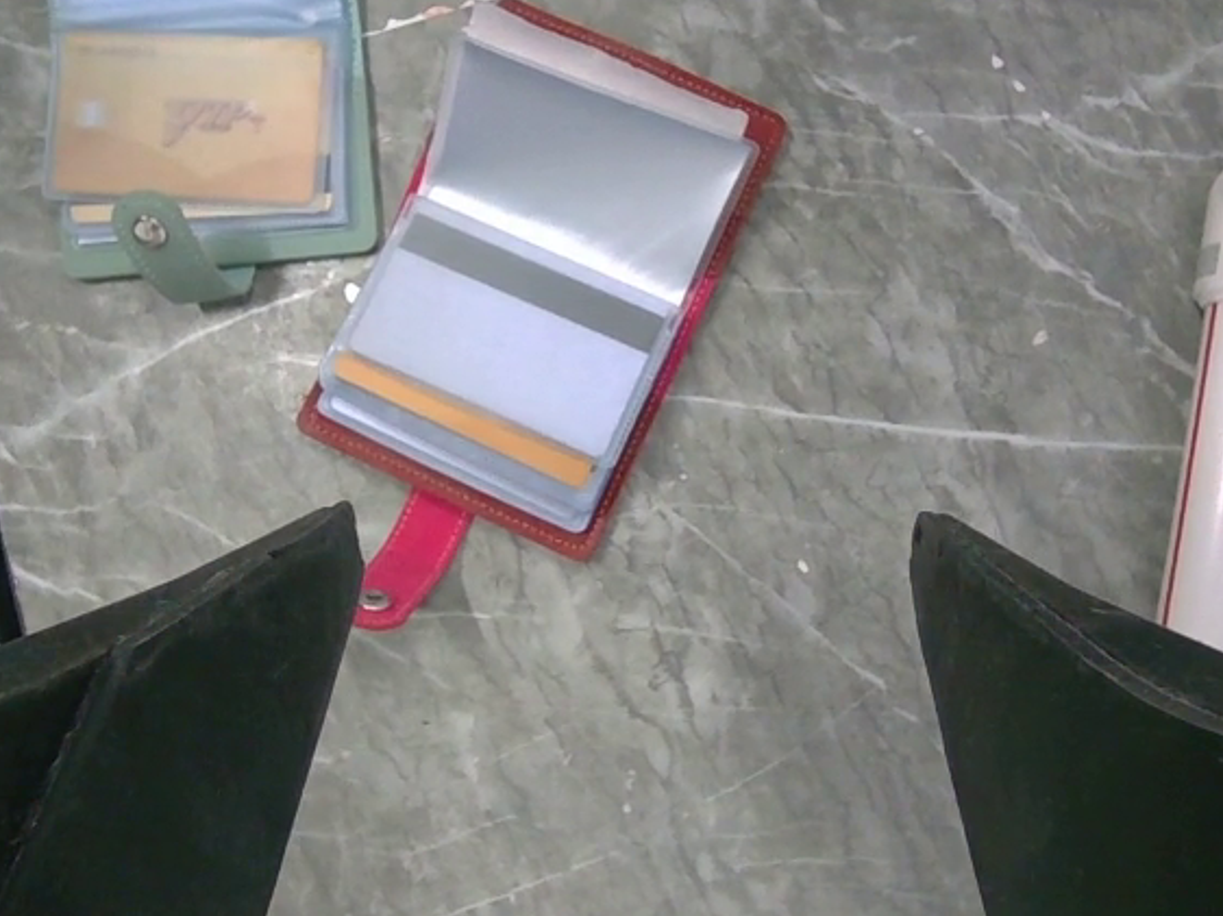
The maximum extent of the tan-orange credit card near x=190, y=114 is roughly 8.8 cm.
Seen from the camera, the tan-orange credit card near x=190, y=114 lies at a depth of 30.5 cm.
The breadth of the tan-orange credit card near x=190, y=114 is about 5.4 cm.
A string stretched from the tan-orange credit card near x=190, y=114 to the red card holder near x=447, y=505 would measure 15.2 cm.
